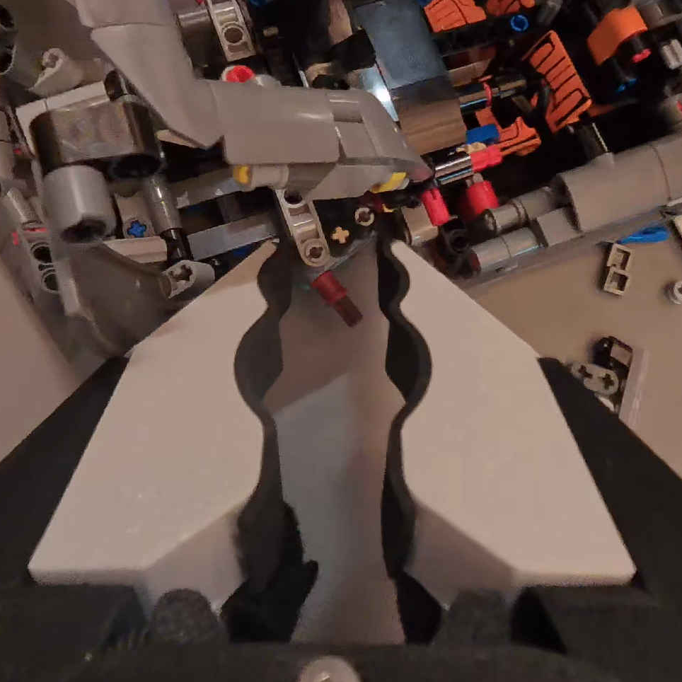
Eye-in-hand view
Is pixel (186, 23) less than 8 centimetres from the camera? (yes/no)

no

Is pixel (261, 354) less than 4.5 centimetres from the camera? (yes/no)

no

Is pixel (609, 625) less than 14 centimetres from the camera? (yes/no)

yes

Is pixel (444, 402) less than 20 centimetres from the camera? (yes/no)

yes

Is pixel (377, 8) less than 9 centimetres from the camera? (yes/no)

no

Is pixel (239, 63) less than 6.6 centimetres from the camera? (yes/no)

no

